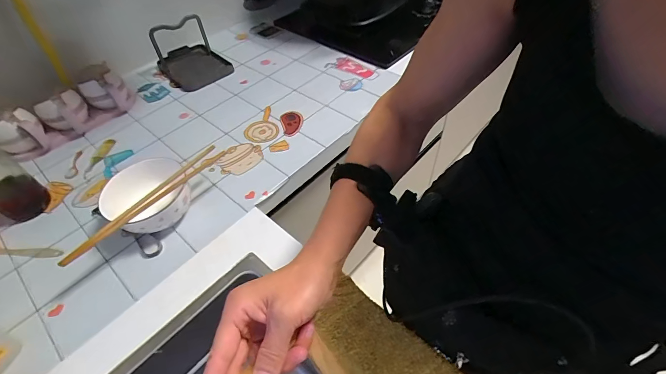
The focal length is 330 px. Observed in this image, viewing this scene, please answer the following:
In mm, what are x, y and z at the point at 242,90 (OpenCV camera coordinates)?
(-218, -232, 789)

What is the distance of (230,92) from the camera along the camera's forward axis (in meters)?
0.787

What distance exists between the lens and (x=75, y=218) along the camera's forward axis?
57.1cm

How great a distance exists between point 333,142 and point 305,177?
0.296 ft

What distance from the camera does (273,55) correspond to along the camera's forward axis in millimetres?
883

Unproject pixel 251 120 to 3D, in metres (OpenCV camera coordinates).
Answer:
(-0.178, -0.147, 0.722)

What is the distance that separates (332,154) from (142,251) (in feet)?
1.230

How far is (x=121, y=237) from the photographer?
531 millimetres

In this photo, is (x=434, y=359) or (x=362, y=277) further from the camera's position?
(x=362, y=277)

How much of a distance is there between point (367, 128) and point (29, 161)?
28.48 inches

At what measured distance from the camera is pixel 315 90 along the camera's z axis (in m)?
0.766

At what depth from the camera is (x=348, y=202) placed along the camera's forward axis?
0.317 meters

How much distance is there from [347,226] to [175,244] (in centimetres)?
34.3

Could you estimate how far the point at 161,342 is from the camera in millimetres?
428

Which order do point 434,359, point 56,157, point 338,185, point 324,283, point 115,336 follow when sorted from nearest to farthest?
point 324,283 → point 338,185 → point 434,359 → point 115,336 → point 56,157

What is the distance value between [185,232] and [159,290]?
3.94 inches

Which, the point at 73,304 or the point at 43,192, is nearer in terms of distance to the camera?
the point at 73,304

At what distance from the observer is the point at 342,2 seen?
32.63 inches

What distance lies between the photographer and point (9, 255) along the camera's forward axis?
0.523 metres

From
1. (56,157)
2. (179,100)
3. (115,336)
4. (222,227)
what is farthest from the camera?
(179,100)

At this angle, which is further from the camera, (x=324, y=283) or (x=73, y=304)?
(x=73, y=304)

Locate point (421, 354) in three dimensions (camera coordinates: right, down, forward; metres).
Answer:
(0.106, 0.201, 0.395)

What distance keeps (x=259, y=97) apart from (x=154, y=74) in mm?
320
